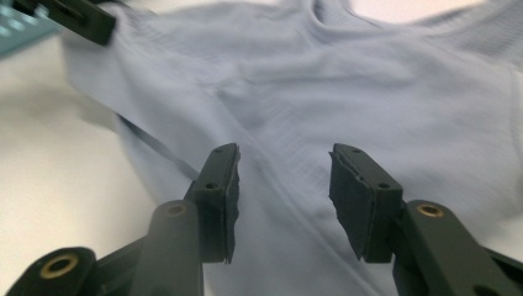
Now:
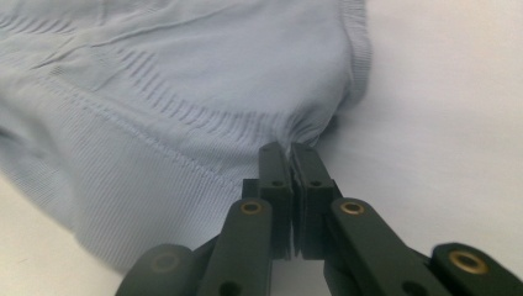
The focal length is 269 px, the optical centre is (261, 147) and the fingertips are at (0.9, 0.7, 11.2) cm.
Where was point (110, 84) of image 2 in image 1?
[258, 127]
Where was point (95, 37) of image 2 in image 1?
[247, 72]
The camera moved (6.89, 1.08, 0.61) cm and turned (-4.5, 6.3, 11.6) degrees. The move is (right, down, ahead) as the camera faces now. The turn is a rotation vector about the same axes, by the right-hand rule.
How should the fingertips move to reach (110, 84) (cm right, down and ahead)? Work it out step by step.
In image 1: (258, 127)
Lens distortion: small
With the camera's turn undone = (258, 127) rotated by (4.5, -6.3, -11.6) degrees = (222, 110)
Disparity in x = 222 - 110 = 112 px
Pixels from centre = 222 - 261 = -39 px
Depth = (focal length * move right - pixels from centre * move ahead) / disparity = (269 * 6.89 - (-39) * 0.61) / 112 = (1853.41 - (-23.79)) / 112 = 1877.2 / 112 = 16.8 cm
Right of the camera = (x - centre x) * depth / focal length = (110 - 261) * 16.8 / 269 = -9.4 cm
Down from the camera = (y - centre y) * depth / focal length = (84 - 147) * 16.8 / 269 = -3.9 cm
From the fingertips = (right, down, depth) - fingertips = (-9.4, -3.9, 16.8) - (0.9, 0.7, 11.2) = (-10.3, -4.6, 5.6) cm
Between the fingers? no
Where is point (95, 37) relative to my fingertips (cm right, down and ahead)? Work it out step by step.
In image 1: (247, 72)
Lens distortion: small
With the camera's turn undone = (247, 72) rotated by (4.5, -6.3, -11.6) degrees = (199, 55)
Disparity in x = 199 - 95 = 104 px
Pixels from centre = 199 - 261 = -62 px
Depth = (focal length * move right - pixels from centre * move ahead) / disparity = (269 * 6.89 - (-62) * 0.61) / 104 = (1853.41 - (-37.82)) / 104 = 1891.23 / 104 = 18.2 cm
Right of the camera = (x - centre x) * depth / focal length = (95 - 261) * 18.2 / 269 = -11.2 cm
Down from the camera = (y - centre y) * depth / focal length = (37 - 147) * 18.2 / 269 = -7.4 cm
From the fingertips = (right, down, depth) - fingertips = (-11.2, -7.4, 18.2) - (0.9, 0.7, 11.2) = (-12.1, -8.1, 7.0) cm
Between the fingers? no
